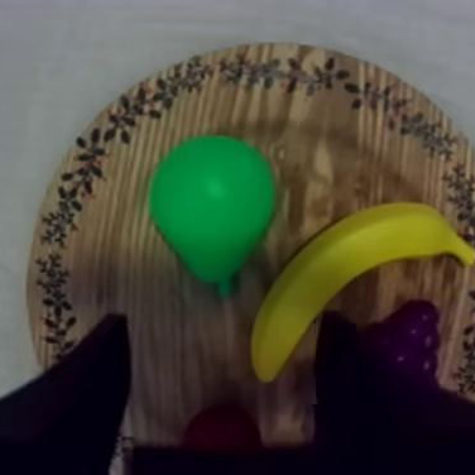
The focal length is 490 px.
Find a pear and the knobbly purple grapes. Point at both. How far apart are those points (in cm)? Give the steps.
Pear: at (214, 202), depth ≈ 25.4 cm
Knobbly purple grapes: at (414, 342), depth ≈ 27.2 cm
Offset in the image plane ≈ 14.5 cm
Depth offset = 27.2 - 25.4 = 1.8 cm
Straight-line distance = √(offset in the image plane² + depth offset²) = √(14.5² + 1.8²) = 14.6 cm
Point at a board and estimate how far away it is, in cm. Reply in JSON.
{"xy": [62, 240], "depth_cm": 31.3}
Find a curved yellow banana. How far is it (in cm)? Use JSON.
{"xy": [348, 272], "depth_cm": 27.2}
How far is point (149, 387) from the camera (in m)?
0.317
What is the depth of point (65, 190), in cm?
31.2
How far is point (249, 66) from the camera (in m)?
0.301
